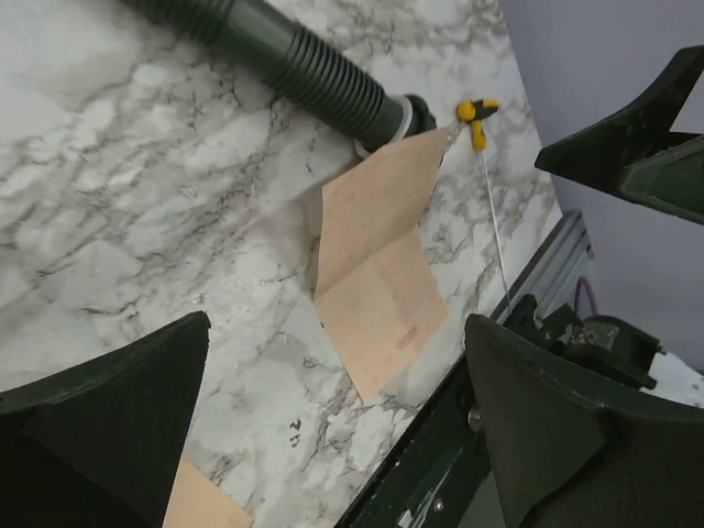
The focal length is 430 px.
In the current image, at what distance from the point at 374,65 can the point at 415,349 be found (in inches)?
10.55

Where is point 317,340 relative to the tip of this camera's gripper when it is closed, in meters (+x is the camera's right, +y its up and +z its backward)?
(-0.023, -0.037, -0.190)

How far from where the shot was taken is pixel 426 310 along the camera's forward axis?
16.92 inches

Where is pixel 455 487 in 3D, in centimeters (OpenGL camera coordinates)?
(10.5, -22.9, -44.8)

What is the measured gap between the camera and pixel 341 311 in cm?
35.6

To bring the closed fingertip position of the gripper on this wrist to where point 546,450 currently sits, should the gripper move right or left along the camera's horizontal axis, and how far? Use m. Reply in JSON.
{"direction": "right", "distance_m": 0.045}

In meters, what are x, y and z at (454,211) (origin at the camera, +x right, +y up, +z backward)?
(0.108, 0.063, -0.469)

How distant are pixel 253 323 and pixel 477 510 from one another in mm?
354

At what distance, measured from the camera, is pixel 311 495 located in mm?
330

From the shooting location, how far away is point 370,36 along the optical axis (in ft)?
1.281

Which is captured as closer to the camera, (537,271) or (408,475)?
(408,475)

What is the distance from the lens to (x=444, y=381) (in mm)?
449

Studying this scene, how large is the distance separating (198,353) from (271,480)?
0.209 metres

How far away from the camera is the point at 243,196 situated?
0.300 m

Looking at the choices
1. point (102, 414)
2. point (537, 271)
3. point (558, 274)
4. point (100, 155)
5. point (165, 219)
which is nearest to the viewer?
point (102, 414)

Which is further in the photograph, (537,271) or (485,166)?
(537,271)

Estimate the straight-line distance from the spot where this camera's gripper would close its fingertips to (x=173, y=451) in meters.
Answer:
0.062

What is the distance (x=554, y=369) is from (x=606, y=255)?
27.50 inches

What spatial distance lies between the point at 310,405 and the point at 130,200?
193 millimetres

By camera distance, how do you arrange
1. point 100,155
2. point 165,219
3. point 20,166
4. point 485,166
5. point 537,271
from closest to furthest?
point 20,166 < point 100,155 < point 165,219 < point 485,166 < point 537,271

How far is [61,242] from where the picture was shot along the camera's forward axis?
228 millimetres

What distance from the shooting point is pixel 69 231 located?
23.0 centimetres

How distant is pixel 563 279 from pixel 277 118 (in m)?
0.505

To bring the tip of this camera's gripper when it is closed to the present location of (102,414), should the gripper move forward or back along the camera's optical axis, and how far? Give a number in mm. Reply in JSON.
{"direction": "back", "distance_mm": 62}

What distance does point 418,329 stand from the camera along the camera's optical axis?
0.421 m

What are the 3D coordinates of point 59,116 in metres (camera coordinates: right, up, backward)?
(-0.159, 0.082, -0.229)

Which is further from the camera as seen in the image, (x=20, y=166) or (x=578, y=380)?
(x=20, y=166)
